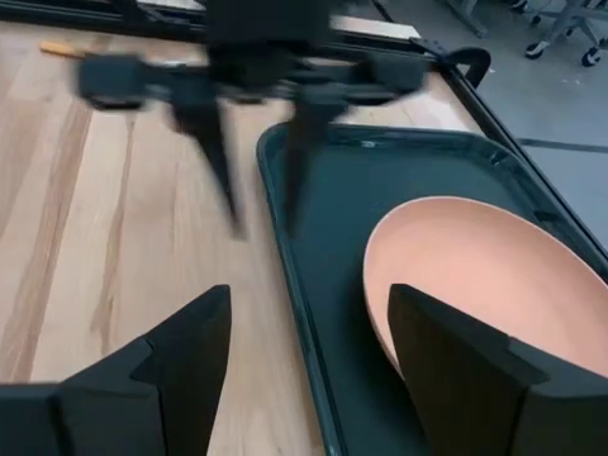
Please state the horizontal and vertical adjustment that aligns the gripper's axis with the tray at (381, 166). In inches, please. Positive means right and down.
(+4.8, +1.8)

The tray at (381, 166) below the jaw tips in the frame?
no

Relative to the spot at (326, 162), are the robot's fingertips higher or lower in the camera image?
lower

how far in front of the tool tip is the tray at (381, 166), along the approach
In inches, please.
15.1

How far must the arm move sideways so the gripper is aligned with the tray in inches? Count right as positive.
+4.8

